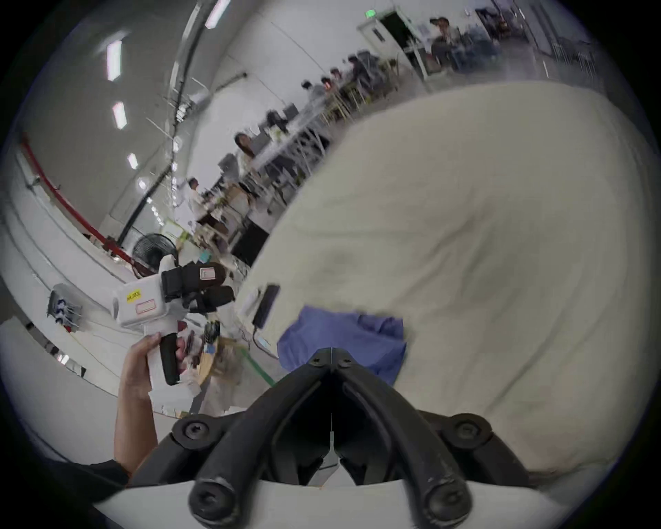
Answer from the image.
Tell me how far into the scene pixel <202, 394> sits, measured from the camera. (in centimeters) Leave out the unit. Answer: 153.0
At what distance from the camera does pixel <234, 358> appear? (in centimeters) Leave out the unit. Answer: 152.5
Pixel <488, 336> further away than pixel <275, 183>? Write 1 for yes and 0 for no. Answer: 0
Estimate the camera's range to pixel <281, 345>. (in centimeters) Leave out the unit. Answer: 47.1
